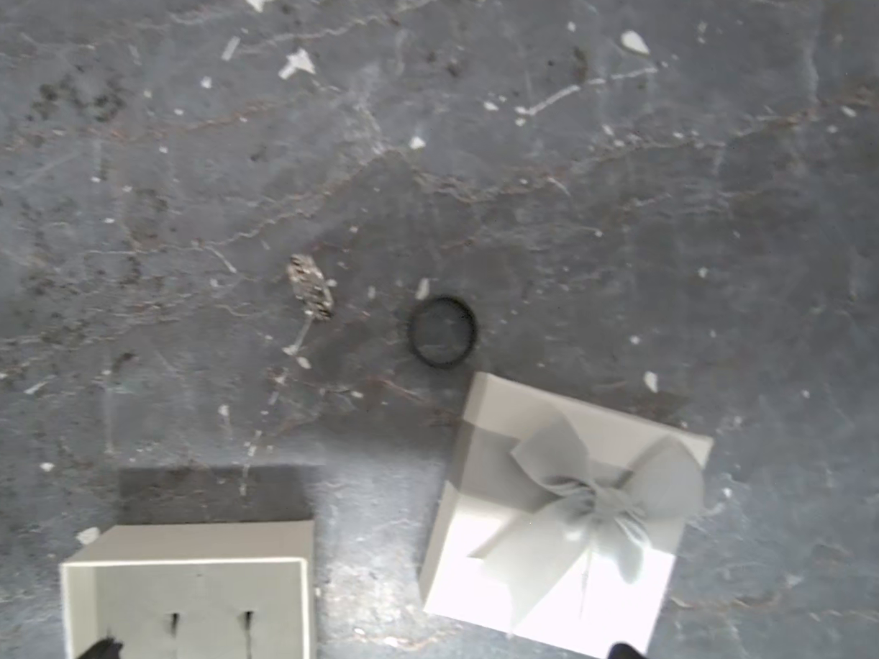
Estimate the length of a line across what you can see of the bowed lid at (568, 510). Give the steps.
Real size ≈ 7.3 cm
Edge pixels: (532, 640), (597, 406)
Size in the image = √((597 - 532)² + (640 - 406)²) = 243 px
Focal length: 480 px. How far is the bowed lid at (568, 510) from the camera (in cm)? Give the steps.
Depth = focal length × real size / size in the image = 480 × 7.3 / 243 = 14.4 cm
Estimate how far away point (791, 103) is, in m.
0.165
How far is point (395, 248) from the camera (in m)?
0.168
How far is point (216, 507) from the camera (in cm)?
17.5
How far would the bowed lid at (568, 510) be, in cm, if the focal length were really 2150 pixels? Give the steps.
Depth = focal length × real size / size in the image = 2150 × 7.3 / 243 = 64.6 cm
